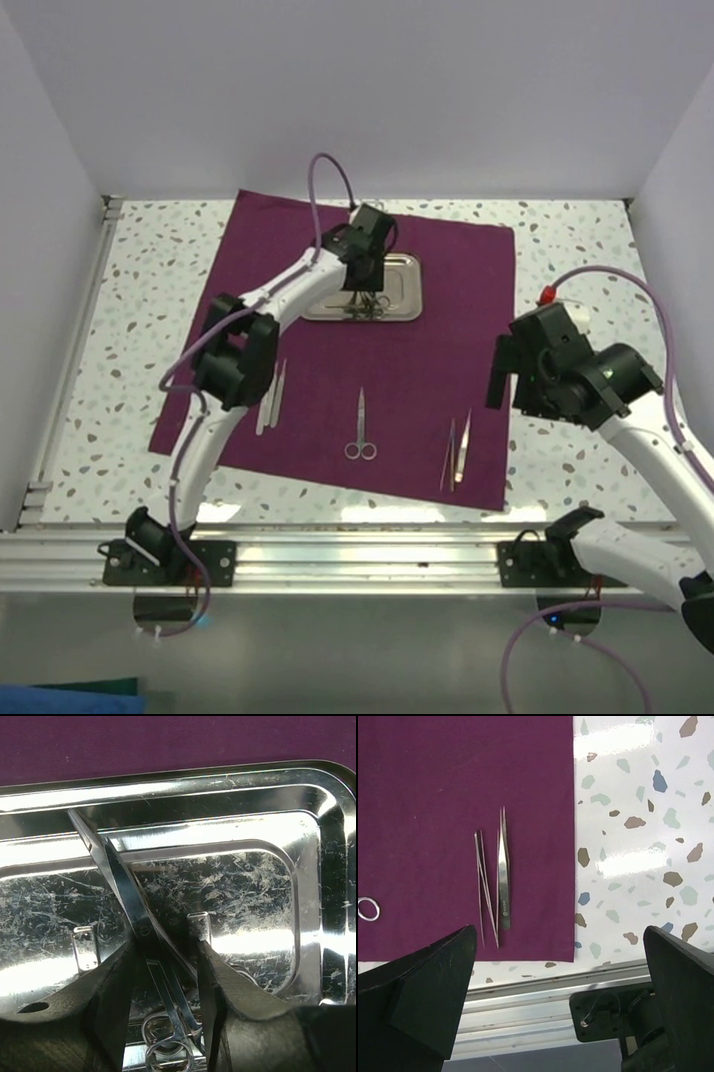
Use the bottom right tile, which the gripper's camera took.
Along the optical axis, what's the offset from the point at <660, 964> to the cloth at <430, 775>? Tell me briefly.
17.2 cm more distance.
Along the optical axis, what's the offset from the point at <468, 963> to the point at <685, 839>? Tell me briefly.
14.6 cm more distance.
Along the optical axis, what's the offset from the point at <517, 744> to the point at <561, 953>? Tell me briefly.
6.2 cm more distance.
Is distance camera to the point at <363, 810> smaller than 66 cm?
yes
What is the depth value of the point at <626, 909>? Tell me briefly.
31.4 cm or so.
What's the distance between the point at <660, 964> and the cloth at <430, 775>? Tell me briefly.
Just about 27.2 cm.
